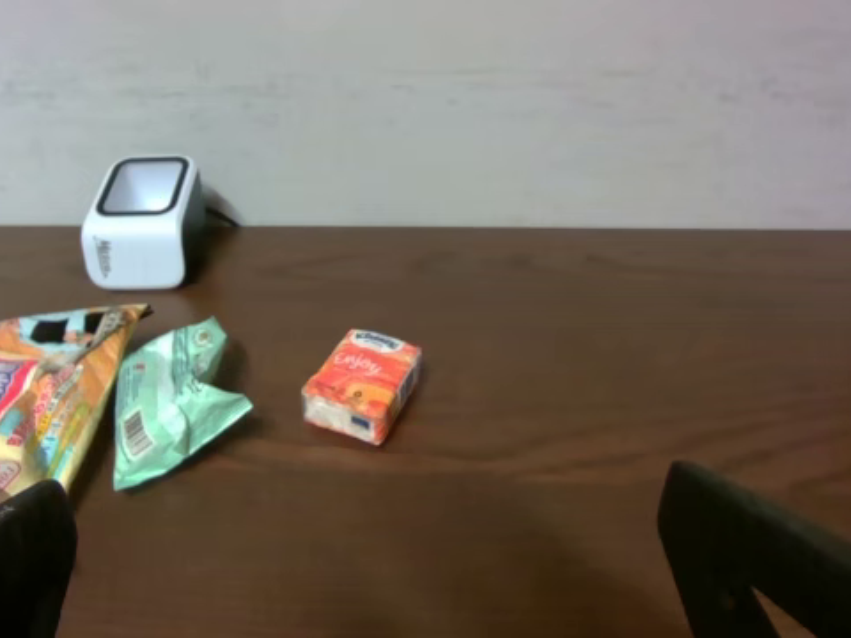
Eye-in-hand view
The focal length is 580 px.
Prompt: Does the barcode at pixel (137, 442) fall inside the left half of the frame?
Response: Yes

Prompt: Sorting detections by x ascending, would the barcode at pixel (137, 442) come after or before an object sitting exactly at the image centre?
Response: Before

